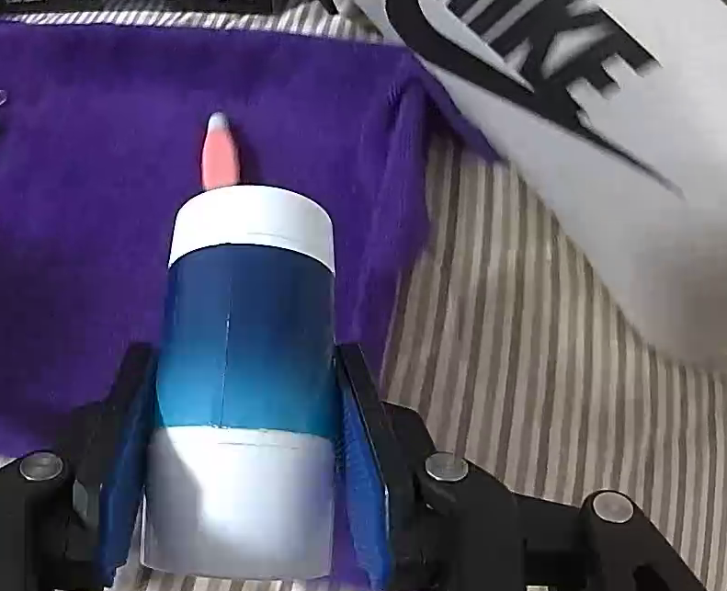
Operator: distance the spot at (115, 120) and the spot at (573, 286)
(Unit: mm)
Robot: Roughly 232mm in a straight line.
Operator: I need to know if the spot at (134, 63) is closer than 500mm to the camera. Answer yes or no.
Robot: yes
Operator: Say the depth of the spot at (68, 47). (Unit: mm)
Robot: I'd estimate 252mm.
